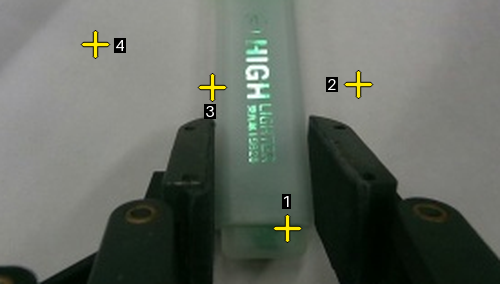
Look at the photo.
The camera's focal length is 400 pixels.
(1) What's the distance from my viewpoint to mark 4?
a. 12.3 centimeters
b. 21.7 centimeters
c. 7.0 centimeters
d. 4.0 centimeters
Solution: a
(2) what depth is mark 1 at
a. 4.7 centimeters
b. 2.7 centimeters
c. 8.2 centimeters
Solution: c
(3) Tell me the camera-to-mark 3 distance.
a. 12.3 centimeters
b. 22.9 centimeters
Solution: a
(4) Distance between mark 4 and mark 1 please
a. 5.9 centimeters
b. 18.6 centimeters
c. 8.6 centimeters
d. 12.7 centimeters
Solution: c
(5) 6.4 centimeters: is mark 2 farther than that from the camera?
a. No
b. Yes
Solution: b
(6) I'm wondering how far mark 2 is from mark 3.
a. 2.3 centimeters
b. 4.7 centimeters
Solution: b
